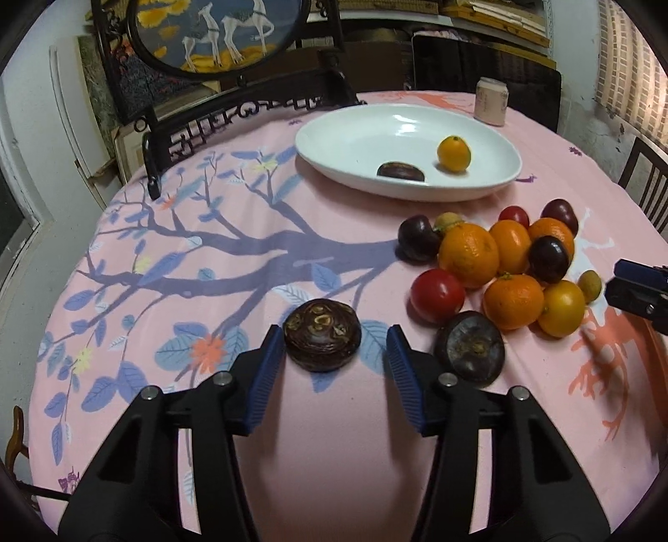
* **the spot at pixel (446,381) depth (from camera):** 7 cm
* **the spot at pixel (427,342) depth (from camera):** 13 cm
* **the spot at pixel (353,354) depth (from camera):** 13 cm
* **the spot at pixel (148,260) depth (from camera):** 21 cm
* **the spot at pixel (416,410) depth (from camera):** 7 cm
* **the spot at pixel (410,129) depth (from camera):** 32 cm
